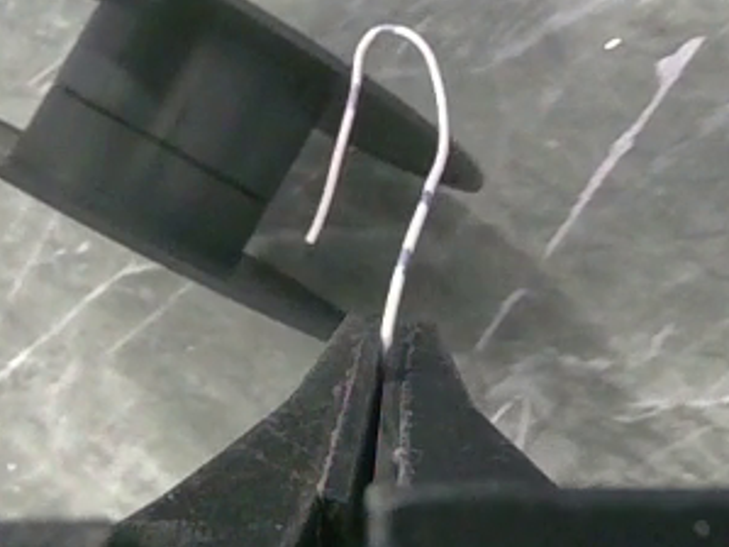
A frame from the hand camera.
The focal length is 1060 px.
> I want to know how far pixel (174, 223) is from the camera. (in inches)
Approx. 12.6 in.
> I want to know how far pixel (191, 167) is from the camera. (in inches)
Approx. 12.7 in.
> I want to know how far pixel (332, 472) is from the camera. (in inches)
Approx. 3.5 in.
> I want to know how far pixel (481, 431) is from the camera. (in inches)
Approx. 3.9 in.
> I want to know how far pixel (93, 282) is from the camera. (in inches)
Approx. 19.5 in.
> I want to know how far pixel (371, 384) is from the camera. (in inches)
Approx. 4.5 in.
